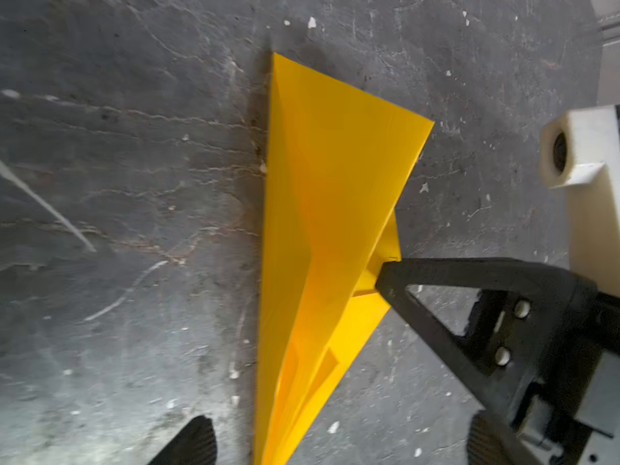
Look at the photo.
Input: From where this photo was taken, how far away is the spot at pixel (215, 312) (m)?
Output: 0.16
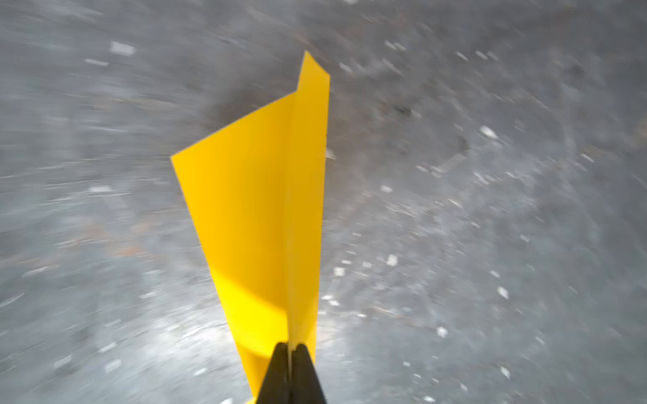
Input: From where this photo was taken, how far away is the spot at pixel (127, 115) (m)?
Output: 0.15
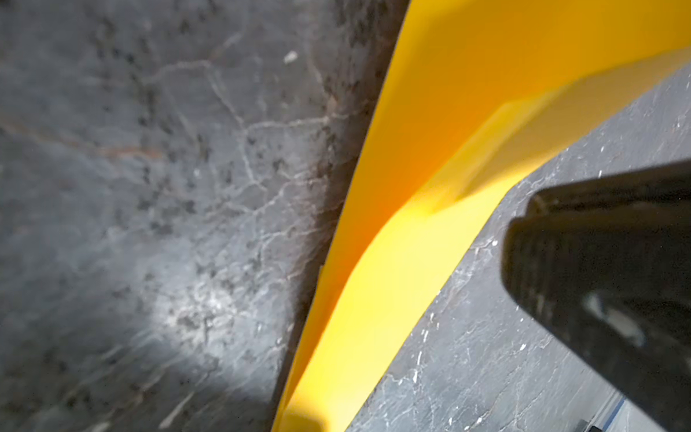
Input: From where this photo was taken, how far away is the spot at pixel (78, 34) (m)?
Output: 0.05
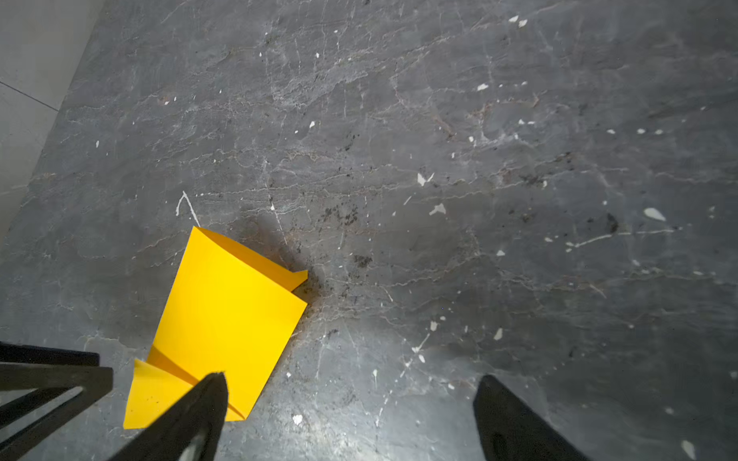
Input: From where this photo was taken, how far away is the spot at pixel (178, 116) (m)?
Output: 0.30
